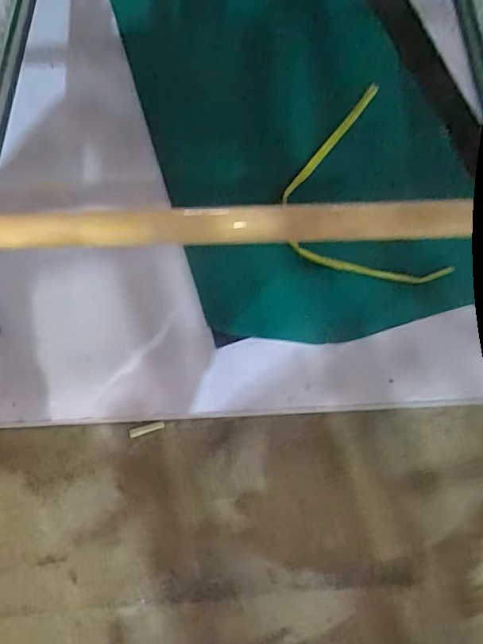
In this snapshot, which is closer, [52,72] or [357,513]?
[357,513]

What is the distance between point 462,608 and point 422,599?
0.046m

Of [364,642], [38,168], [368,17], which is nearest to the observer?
[364,642]

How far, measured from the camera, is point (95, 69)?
2.550 feet

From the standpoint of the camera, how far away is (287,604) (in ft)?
1.879

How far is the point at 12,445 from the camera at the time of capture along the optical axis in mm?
633

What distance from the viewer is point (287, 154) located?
1153 mm

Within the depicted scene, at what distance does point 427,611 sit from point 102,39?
0.887 m

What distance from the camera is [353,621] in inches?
22.23

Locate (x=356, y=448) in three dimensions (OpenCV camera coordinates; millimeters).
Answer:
(140, 153, 614)

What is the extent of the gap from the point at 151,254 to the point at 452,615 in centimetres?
55.5

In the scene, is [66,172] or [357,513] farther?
[66,172]

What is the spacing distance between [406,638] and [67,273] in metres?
0.599

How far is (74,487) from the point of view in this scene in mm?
613

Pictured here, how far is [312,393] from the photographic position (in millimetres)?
604

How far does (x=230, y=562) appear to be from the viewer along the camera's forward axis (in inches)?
23.05

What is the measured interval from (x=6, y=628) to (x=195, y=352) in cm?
37.4

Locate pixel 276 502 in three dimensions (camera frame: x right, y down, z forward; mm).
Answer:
(42, 216, 603)

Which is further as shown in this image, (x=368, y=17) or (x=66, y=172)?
(x=368, y=17)

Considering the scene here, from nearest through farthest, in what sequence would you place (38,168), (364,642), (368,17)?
1. (364,642)
2. (38,168)
3. (368,17)

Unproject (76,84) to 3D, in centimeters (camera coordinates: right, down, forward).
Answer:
(-25.7, -37.0, 78.7)

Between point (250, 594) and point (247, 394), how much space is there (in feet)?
0.738

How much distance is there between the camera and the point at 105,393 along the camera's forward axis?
0.603 meters
